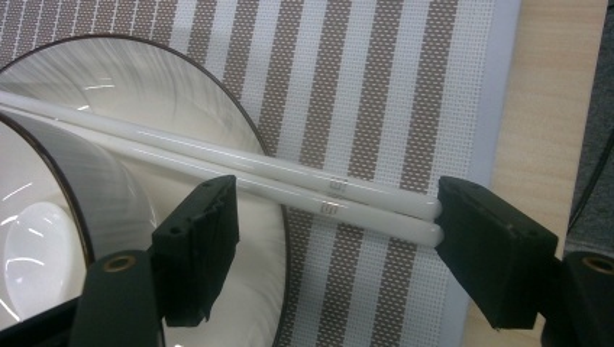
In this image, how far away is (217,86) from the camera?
119mm

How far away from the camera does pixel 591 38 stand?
141mm

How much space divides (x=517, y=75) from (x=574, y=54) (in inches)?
0.98

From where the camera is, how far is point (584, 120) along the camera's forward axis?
0.140 metres

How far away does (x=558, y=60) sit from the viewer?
143 mm

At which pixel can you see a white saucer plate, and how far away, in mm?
(217, 109), 132 mm

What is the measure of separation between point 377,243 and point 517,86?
0.099 meters

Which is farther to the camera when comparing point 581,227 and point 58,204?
point 581,227

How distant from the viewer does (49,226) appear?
0.422 feet

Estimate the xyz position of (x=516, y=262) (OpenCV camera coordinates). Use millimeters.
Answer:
(45, 19, 67)

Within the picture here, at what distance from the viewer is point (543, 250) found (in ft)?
0.214

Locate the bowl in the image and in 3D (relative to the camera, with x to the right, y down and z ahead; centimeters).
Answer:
[44,239], at (-10.8, 2.7, 12.9)

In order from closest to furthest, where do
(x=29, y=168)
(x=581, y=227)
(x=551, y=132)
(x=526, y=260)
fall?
1. (x=526, y=260)
2. (x=29, y=168)
3. (x=551, y=132)
4. (x=581, y=227)

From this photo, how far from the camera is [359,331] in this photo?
0.135 metres

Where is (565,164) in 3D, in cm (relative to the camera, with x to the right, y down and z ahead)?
(11.6, -0.4, 14.0)

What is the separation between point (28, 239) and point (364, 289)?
14.3 cm

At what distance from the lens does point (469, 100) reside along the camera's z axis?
0.432 feet

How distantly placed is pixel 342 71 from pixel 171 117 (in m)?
0.083

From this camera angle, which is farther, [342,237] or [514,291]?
[342,237]
